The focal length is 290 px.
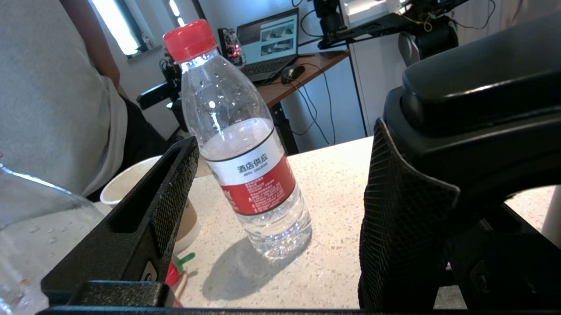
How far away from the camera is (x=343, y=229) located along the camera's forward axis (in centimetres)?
27.5

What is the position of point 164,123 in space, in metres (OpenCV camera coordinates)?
(-1.245, -0.413, 3.041)

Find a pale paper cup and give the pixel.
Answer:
(132, 183)

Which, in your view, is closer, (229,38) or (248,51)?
(229,38)

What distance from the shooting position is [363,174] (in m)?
0.336

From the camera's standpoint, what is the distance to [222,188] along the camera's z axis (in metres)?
0.234

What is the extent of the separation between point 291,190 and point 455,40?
1114 mm

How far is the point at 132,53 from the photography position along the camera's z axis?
9.950 ft

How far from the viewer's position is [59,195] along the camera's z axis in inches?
5.13

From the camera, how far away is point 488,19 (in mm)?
1128

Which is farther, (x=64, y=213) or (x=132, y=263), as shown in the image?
(x=64, y=213)

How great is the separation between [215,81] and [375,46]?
4.549ft

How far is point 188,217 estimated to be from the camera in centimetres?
32.3

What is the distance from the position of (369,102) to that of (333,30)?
56.8 cm

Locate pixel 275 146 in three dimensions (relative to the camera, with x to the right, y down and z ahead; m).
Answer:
(-0.004, -0.012, 0.228)

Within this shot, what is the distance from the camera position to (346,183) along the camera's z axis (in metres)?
0.333

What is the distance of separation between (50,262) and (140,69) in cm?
339.1

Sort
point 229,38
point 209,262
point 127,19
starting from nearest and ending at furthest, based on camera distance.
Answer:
point 209,262
point 229,38
point 127,19
